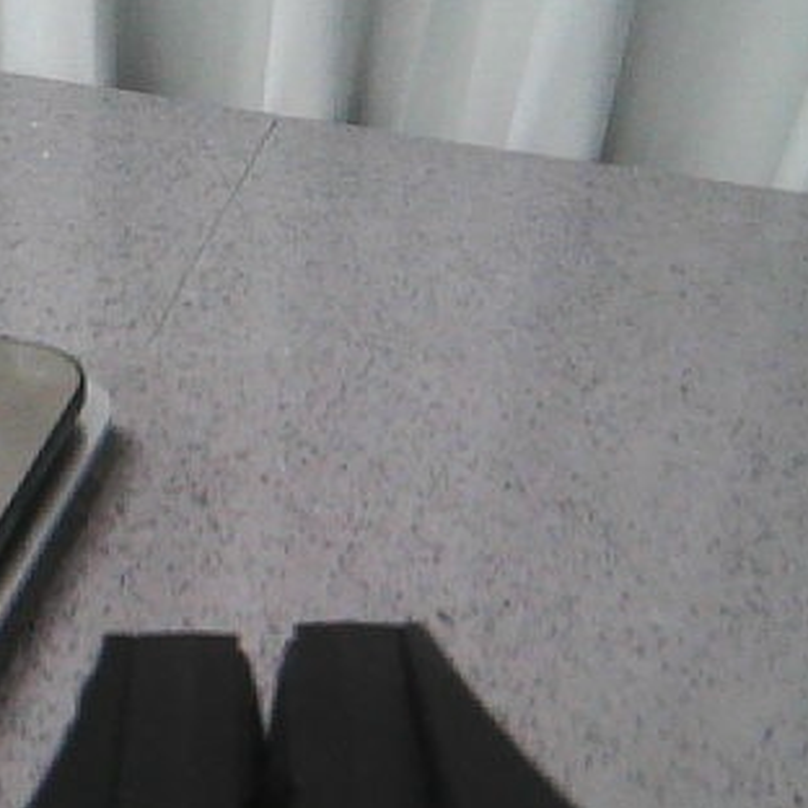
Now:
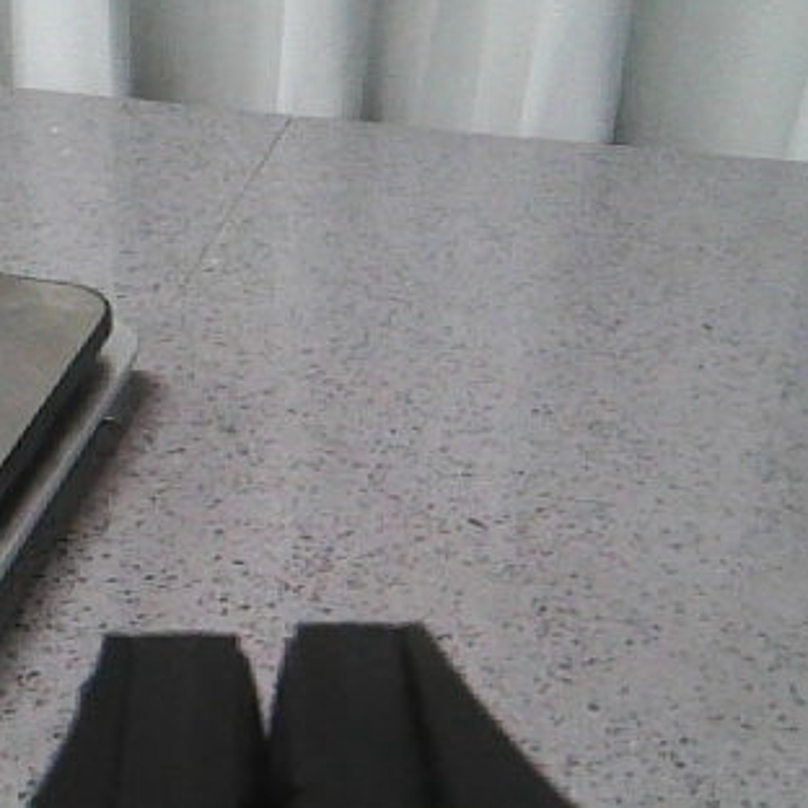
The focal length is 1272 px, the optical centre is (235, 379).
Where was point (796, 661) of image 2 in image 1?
[749, 789]
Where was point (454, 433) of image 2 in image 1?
[426, 510]
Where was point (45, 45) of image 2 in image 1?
[27, 25]
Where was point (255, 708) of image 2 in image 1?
on the gripper
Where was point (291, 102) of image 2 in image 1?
[278, 99]
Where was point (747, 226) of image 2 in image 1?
[729, 266]
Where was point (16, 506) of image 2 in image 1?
out of view
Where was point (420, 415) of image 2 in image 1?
[393, 487]
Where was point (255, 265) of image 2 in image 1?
[233, 298]
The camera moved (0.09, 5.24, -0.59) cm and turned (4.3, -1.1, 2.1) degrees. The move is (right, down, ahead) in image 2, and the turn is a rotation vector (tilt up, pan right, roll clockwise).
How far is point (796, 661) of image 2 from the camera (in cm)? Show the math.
Same point in image 1: (749, 789)
Lens distortion: small
Corrected for the turn = (749, 789) rotated by (-4.3, 1.1, -2.1) degrees = (809, 881)
Disparity in y = 881 − 661 = 220 px
Pixels from centre = 881 − 379 = 502 px
Depth = (focal length × move down − pixels from centre × move ahead) / disparity = (1272 × 5.24 − 502 × (-0.59)) / 220 = (6665.28 − (-296.18)) / 220 = 6961.46 / 220 = 31.6 cm
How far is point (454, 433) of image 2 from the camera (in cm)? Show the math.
Same point in image 1: (426, 510)
Lens distortion: small
Corrected for the turn = (426, 510) rotated by (-4.3, 1.1, -2.1) degrees = (460, 600)
Disparity in y = 600 − 433 = 167 px
Pixels from centre = 600 − 379 = 221 px
Depth = (focal length × move down − pixels from centre × move ahead) / disparity = (1272 × 5.24 − 221 × (-0.59)) / 167 = (6665.28 − (-130.39)) / 167 = 6795.67 / 167 = 40.7 cm
